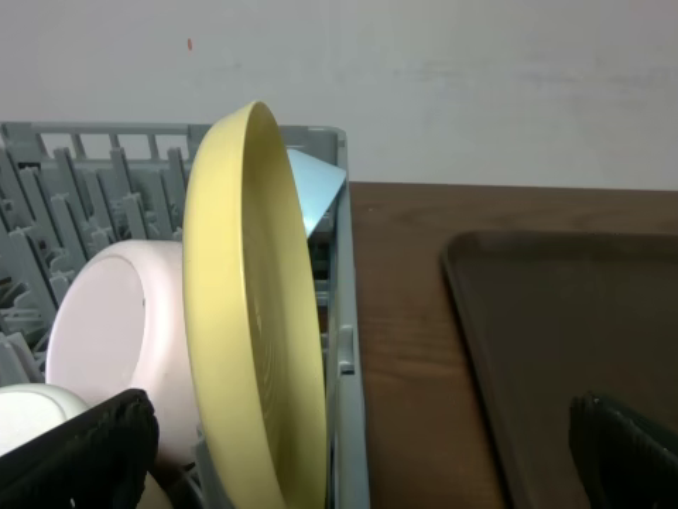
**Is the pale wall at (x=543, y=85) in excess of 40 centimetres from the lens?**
yes

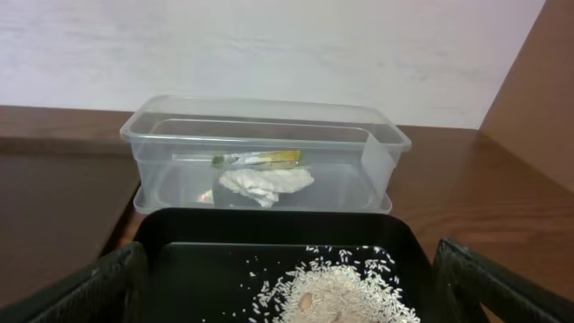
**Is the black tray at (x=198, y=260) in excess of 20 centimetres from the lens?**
yes

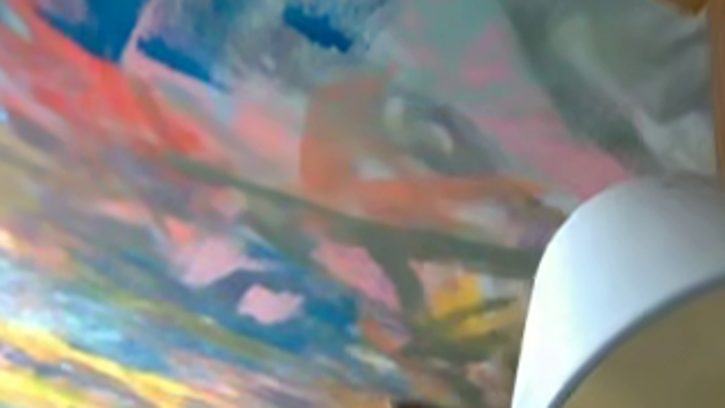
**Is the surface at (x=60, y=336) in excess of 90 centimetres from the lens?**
yes

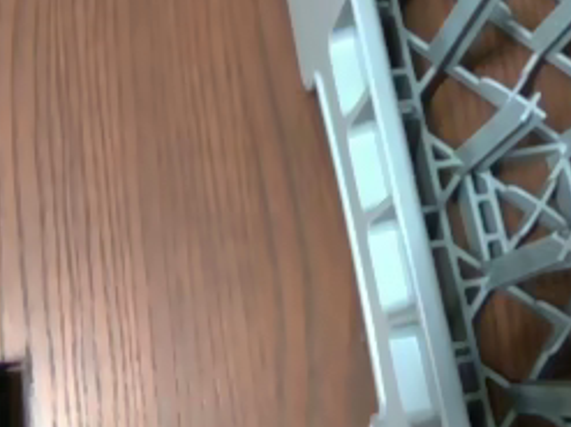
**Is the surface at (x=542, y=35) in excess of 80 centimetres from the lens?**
no

